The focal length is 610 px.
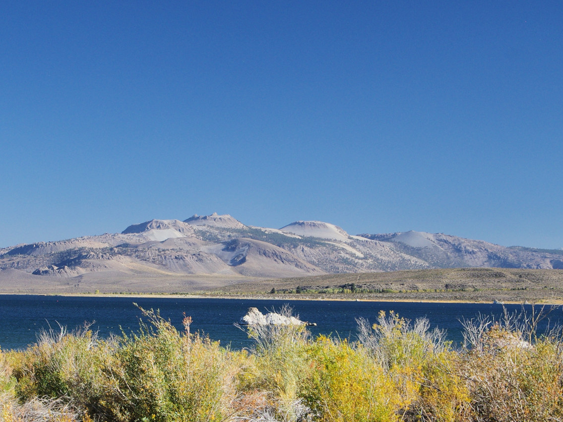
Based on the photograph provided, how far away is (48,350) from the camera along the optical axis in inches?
625

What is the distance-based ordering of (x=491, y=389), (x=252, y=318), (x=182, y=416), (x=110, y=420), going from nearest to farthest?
(x=491, y=389) < (x=182, y=416) < (x=110, y=420) < (x=252, y=318)

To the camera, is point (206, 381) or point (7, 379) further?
point (7, 379)

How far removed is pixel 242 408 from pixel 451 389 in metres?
4.84

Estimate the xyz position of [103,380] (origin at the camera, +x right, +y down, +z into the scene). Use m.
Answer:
(-3.22, 3.07, 10.76)

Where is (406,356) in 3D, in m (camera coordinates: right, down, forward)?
(3.35, 4.01, 17.46)

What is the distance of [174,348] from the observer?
9.66 meters

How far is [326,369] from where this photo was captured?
10.5m

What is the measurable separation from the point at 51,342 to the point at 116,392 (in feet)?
25.0

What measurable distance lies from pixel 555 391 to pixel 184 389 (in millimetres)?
5148

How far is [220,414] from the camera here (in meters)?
9.92

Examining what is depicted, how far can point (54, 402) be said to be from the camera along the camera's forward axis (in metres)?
13.8

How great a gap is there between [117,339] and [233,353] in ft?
17.0

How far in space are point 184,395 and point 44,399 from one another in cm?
674

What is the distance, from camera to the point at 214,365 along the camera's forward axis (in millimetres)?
9859

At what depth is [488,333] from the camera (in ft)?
27.0

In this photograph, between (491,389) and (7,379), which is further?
(7,379)

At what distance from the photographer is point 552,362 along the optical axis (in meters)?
7.54

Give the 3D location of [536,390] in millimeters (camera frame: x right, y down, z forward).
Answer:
(2622, 1869, 6830)

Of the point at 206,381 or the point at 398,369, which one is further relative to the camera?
the point at 398,369

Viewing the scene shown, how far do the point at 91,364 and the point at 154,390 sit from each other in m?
5.70

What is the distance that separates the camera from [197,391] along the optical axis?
31.4 ft

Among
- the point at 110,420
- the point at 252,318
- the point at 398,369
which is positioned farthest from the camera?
the point at 252,318
